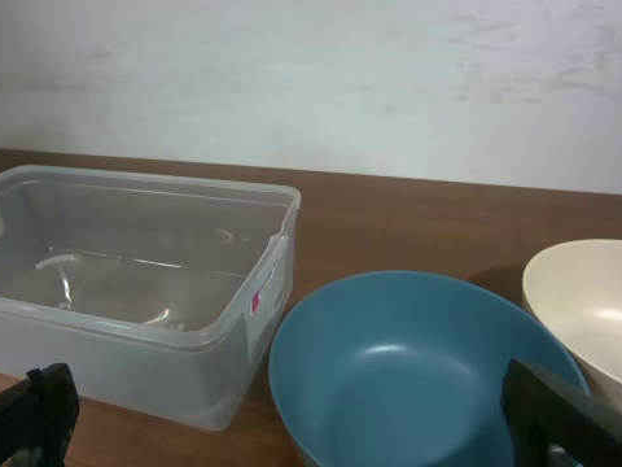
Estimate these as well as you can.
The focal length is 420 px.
How far is the container @ (128, 280) beyond where the jaws currently end, along the gripper axis?
[a] 11.2 centimetres
[b] 29.2 centimetres
[c] 18.1 centimetres
[d] 6.9 centimetres

b

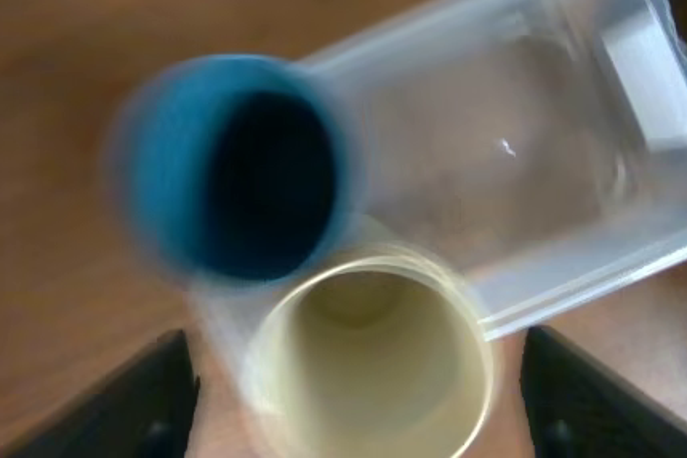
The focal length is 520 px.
How far is the blue cup @ (231, 160) beyond where the jaws currently end, along the gripper axis?
[a] 11.9 centimetres
[b] 18.0 centimetres
[c] 5.2 centimetres
[d] 7.9 centimetres

b

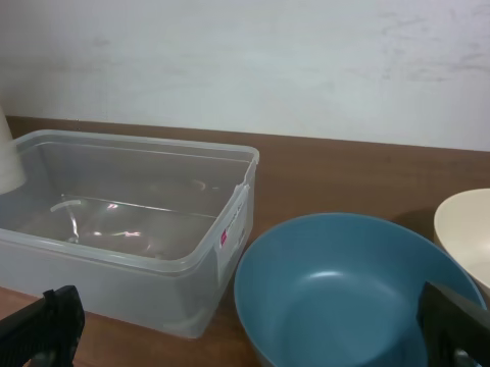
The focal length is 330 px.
How far is the container @ (124, 222) beyond where the jaws currently end, along the gripper axis?
[a] 15.0 centimetres
[b] 28.7 centimetres

b

